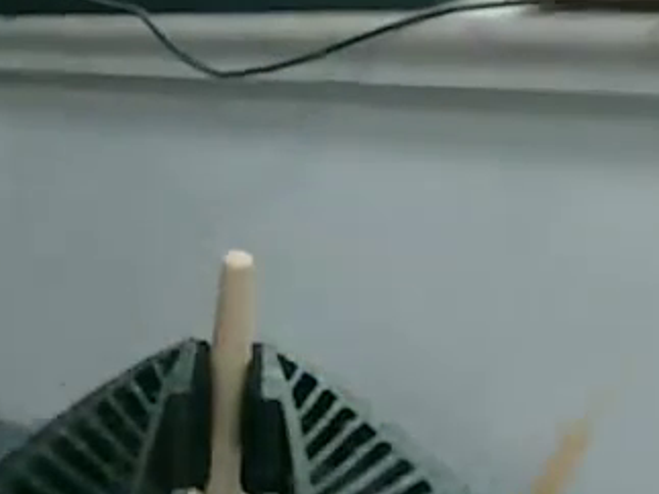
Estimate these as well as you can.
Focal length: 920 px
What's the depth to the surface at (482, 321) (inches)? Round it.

17 in.

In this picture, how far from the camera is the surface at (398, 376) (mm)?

457 mm.

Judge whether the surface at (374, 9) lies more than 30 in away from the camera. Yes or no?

No.

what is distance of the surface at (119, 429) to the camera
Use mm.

109 mm.

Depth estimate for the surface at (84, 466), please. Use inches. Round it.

4 in.

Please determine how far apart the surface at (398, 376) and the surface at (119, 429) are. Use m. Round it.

0.36 m.

